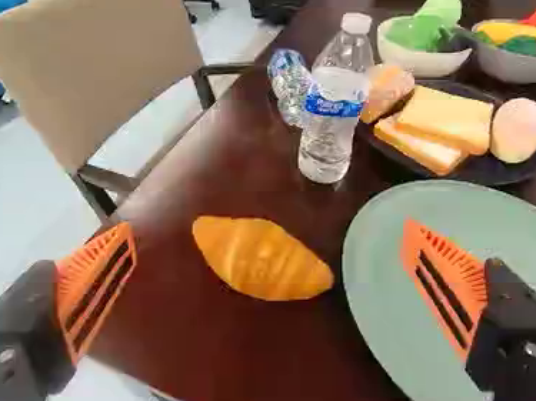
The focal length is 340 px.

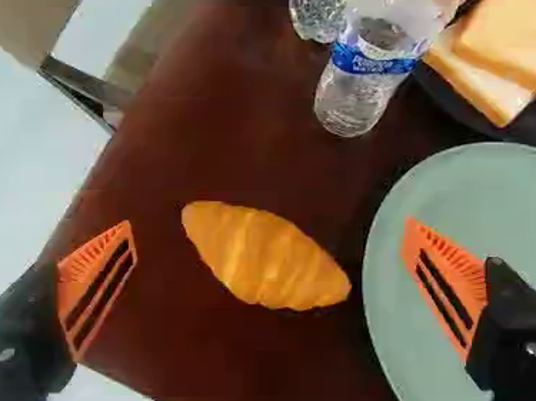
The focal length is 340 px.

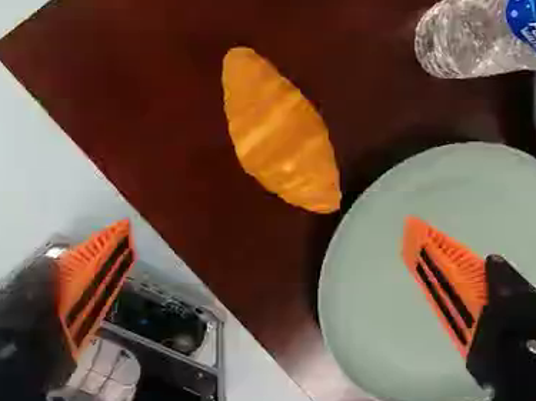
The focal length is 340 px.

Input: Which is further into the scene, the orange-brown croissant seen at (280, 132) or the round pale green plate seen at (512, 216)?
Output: the round pale green plate
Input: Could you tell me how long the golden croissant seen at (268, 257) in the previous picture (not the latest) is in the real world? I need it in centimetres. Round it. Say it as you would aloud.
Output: thirteen centimetres
